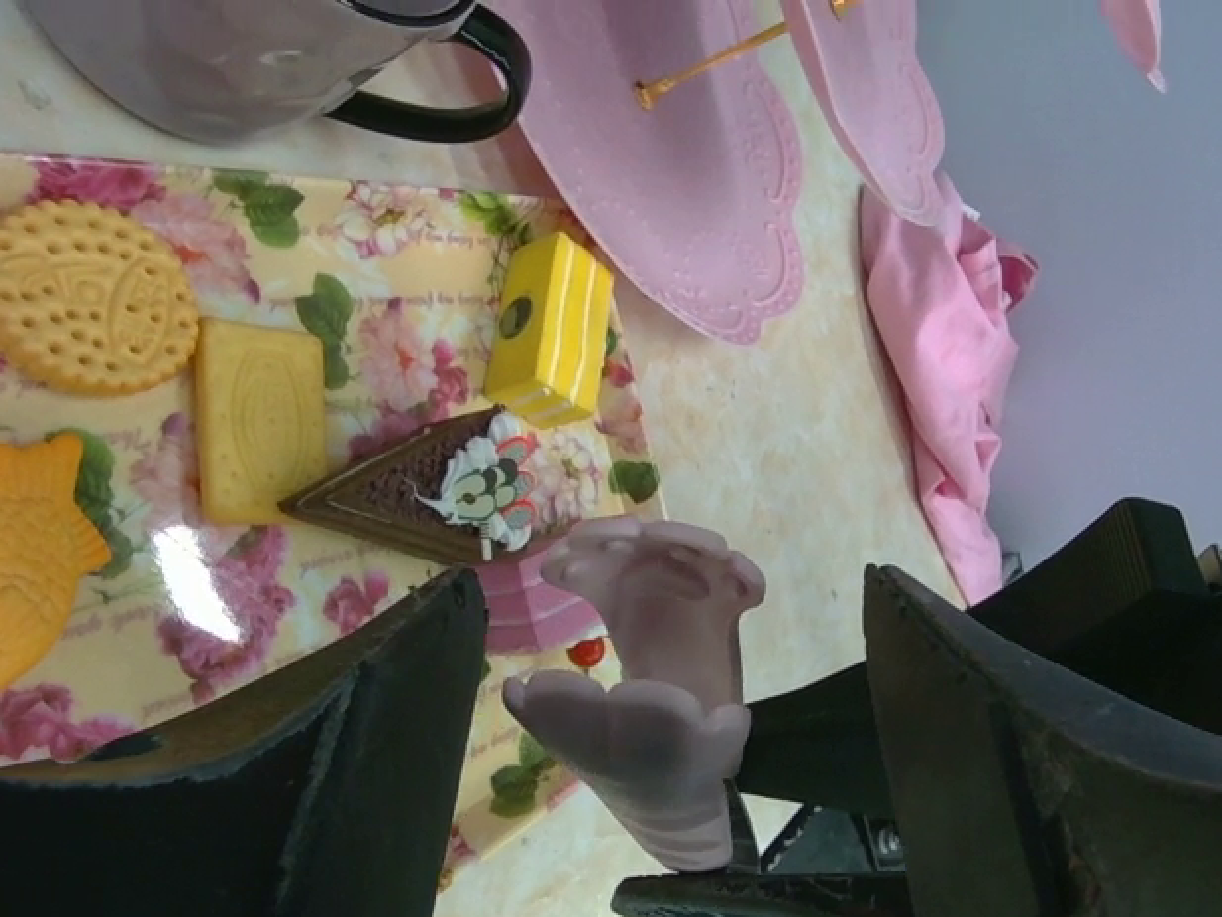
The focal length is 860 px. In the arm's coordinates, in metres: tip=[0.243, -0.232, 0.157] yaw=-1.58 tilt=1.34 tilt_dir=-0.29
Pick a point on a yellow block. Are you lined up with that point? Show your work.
Yellow block: pixel (555, 296)
Going straight down, the gripper lands at: (276, 653)
Offset right in the image: about 0.068 m
Offset up in the image: about 0.134 m
Image right, in the arm's axes = (cos(yaw), sin(yaw)) = (cos(-1.58), sin(-1.58)) = (-0.009, -1.000)
Image up, in the arm's axes = (-sin(yaw), cos(yaw)) = (1.000, -0.009)
Move = offset right * image right + offset up * image up = 0.068 * (-0.009, -1.000) + 0.134 * (1.000, -0.009) = (0.133, -0.069) m
Target = tip + move = (0.243, -0.232) + (0.133, -0.069) = (0.376, -0.301) m
Length of the move = sqrt(0.133^2 + (-0.069)^2) = 0.150 m
Lined up (within 0.02 m)? 0.150 >= 0.02, so no
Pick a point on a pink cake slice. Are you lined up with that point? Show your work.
Pink cake slice: pixel (543, 618)
Going straight down, the gripper lands at: (276, 653)
Offset right in the image: about 0.074 m
Offset up in the image: about 0.018 m
Image right, in the arm's axes = (cos(yaw), sin(yaw)) = (cos(-1.58), sin(-1.58)) = (-0.009, -1.000)
Image up, in the arm's axes = (-sin(yaw), cos(yaw)) = (1.000, -0.009)
Move = offset right * image right + offset up * image up = 0.074 * (-0.009, -1.000) + 0.018 * (1.000, -0.009) = (0.017, -0.074) m
Target = tip + move = (0.243, -0.232) + (0.017, -0.074) = (0.260, -0.306) m
Length of the move = sqrt(0.017^2 + (-0.074)^2) = 0.076 m
Lined up (within 0.02 m)? 0.076 >= 0.02, so no
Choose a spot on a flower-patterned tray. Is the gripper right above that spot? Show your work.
Flower-patterned tray: pixel (357, 262)
Going straight down, the gripper lands at: (276, 653)
Offset right in the image: about 0.004 m
Offset up in the image: about 0.126 m
Image right, in the arm's axes = (cos(yaw), sin(yaw)) = (cos(-1.58), sin(-1.58)) = (-0.009, -1.000)
Image up, in the arm's axes = (-sin(yaw), cos(yaw)) = (1.000, -0.009)
Move = offset right * image right + offset up * image up = 0.004 * (-0.009, -1.000) + 0.126 * (1.000, -0.009) = (0.126, -0.005) m
Target = tip + move = (0.243, -0.232) + (0.126, -0.005) = (0.369, -0.237) m
Length of the move = sqrt(0.126^2 + (-0.005)^2) = 0.126 m
Lined up (within 0.02 m)? 0.126 >= 0.02, so no
